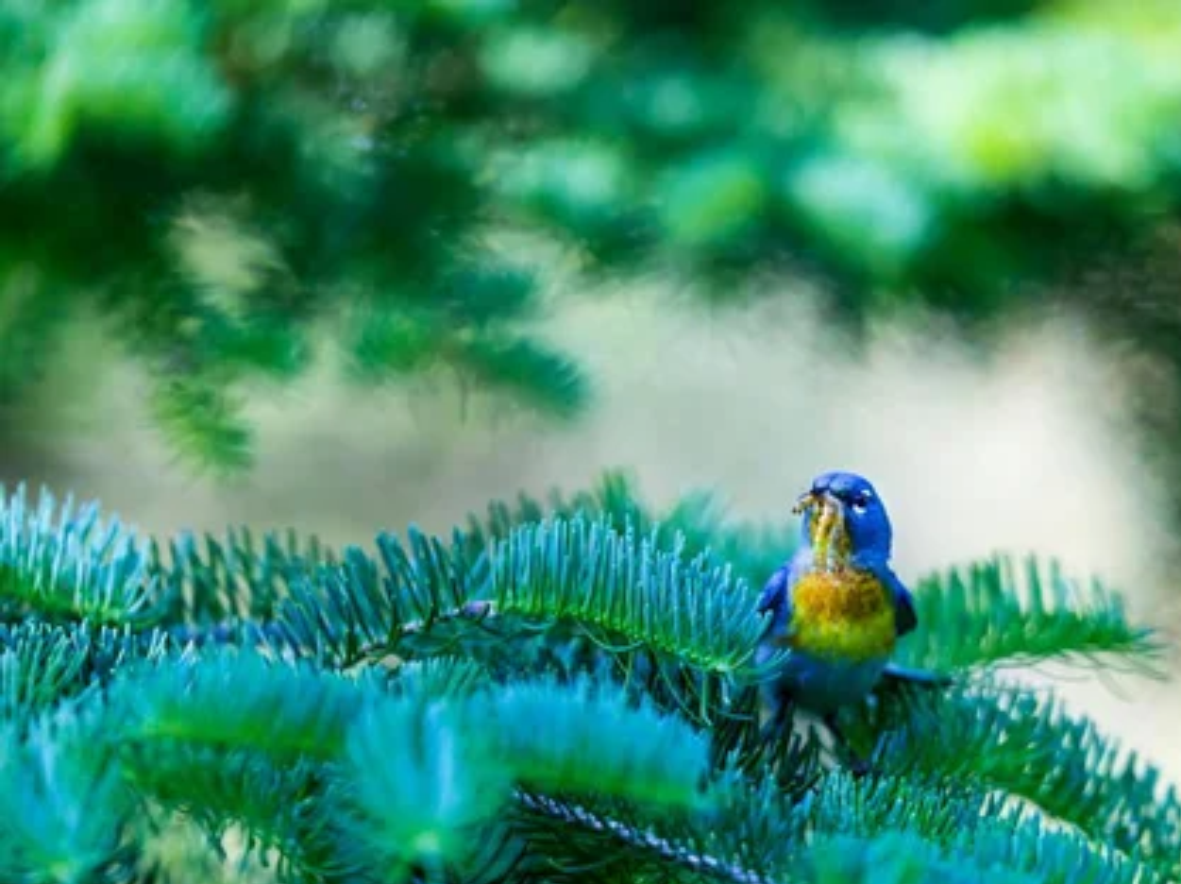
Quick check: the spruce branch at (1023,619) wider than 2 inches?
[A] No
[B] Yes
[A] No
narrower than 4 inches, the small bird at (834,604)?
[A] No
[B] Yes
[B] Yes
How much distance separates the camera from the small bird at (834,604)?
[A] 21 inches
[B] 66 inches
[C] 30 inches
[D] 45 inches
[C] 30 inches
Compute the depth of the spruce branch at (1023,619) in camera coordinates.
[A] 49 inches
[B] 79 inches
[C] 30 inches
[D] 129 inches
[C] 30 inches
